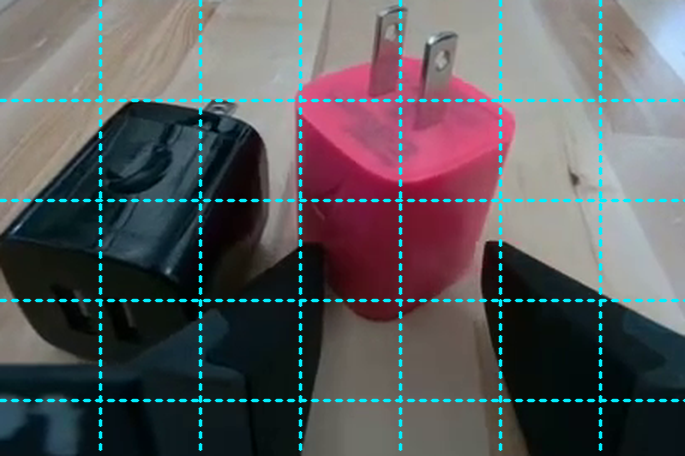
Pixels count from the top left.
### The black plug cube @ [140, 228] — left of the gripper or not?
Yes.

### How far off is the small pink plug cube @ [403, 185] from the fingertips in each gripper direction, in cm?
Left by 0.3 centimeters, up by 2.5 centimeters, back by 1.8 centimeters.

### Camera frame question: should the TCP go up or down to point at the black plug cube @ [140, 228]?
Up.

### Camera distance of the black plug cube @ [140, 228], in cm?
8.0 centimeters.

